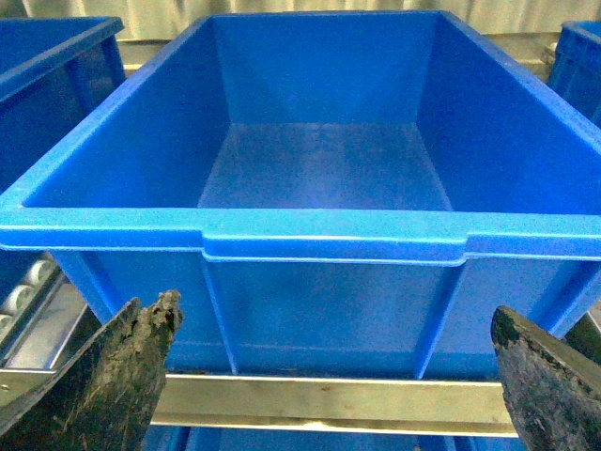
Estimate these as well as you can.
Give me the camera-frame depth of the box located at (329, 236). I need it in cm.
roughly 16 cm
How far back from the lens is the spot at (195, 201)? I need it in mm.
roughly 463 mm
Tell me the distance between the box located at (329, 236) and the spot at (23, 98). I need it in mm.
roughly 406 mm
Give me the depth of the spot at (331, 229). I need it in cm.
roughly 16 cm
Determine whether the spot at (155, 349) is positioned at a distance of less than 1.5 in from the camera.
nope
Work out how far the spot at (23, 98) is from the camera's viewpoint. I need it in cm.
roughly 39 cm
